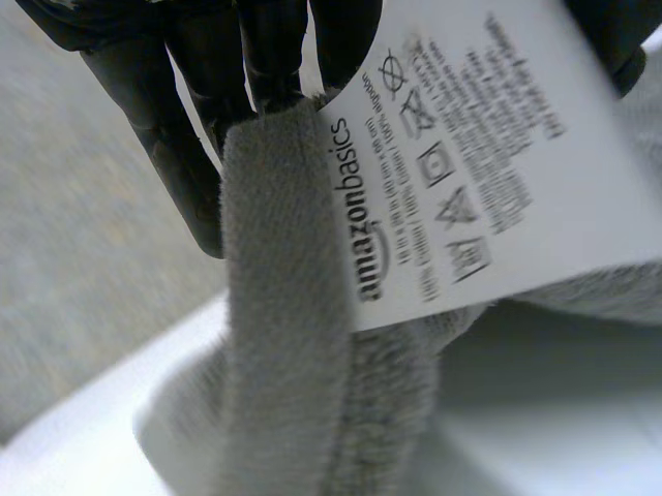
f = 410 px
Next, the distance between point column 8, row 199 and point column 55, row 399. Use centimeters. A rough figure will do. About 26 cm apart.
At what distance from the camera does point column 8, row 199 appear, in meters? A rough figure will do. 0.49 m.
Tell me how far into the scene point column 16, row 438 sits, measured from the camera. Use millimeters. Depth: 493 mm.
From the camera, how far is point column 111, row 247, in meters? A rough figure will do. The depth is 0.53 m.
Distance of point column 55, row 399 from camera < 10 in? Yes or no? No.
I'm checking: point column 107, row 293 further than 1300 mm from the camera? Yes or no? No.
